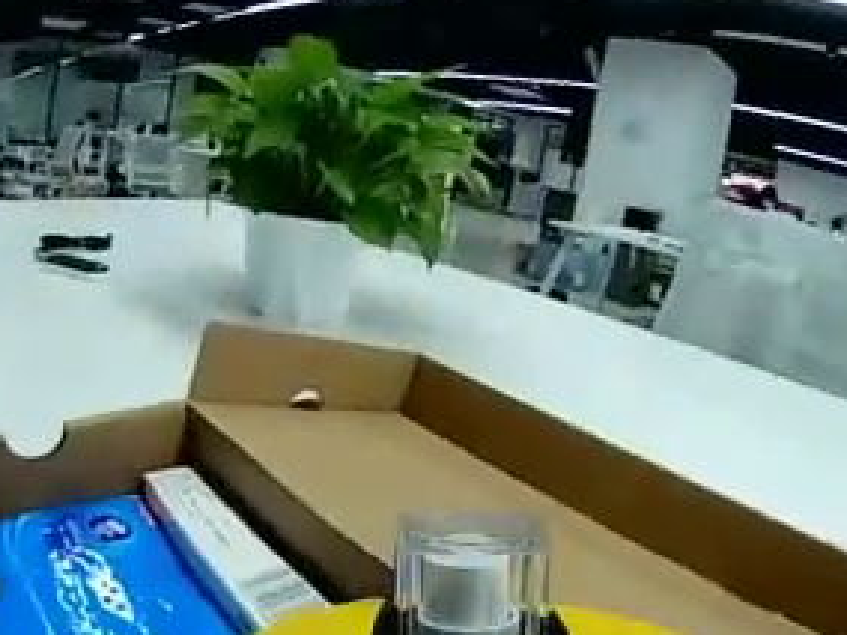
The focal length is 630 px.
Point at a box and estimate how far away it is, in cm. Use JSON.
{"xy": [803, 627], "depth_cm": 22.7}
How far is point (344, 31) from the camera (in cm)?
464.8
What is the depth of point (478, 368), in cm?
68.9
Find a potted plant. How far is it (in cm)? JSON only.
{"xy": [341, 159], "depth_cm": 65.8}
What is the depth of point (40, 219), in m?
1.144
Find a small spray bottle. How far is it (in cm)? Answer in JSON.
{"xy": [472, 576], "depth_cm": 10.0}
